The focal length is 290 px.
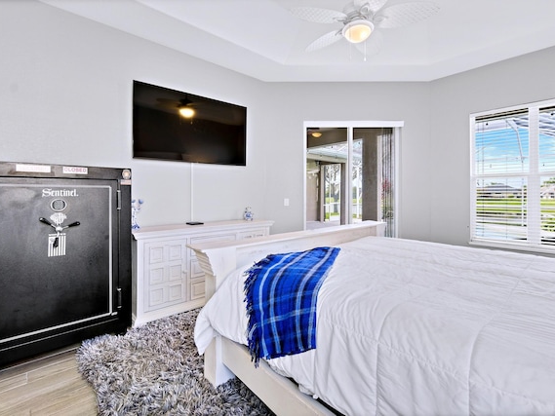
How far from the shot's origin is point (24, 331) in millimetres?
2055

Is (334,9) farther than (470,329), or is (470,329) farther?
(334,9)

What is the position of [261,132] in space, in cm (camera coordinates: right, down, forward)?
(-21, -105, 412)

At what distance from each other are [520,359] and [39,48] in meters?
3.54

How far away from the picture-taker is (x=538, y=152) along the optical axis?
3197mm

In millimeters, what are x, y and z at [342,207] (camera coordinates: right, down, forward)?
(971, -15, 4338)

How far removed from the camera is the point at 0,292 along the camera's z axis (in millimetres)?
1983

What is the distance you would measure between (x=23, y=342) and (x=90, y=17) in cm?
271

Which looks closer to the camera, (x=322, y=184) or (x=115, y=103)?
(x=115, y=103)

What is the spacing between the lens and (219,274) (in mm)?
1655

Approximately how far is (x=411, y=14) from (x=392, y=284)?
1928 millimetres

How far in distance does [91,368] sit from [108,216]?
1.10m

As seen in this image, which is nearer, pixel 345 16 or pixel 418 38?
pixel 345 16

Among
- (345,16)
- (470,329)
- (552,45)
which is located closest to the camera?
(470,329)

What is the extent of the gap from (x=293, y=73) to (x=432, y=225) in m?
2.78

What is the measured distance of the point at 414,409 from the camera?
0.87 metres

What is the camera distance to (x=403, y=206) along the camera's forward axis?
4.15m

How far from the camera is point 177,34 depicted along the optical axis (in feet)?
9.61

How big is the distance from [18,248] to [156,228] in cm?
106

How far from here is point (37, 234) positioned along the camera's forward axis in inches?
83.5

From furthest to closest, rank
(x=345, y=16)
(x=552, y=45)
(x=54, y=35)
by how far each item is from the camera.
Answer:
(x=552, y=45), (x=54, y=35), (x=345, y=16)

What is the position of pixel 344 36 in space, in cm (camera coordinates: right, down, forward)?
(53, -134, 229)

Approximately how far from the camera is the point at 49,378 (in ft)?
6.49
